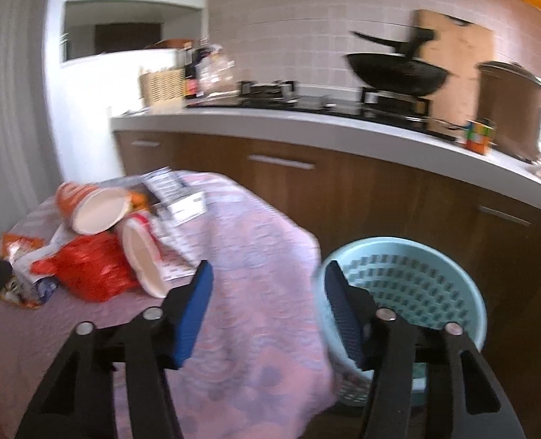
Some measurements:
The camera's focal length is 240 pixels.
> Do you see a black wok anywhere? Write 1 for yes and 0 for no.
1
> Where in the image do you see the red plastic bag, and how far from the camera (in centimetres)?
(88, 267), 19.2 cm
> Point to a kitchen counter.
(351, 133)
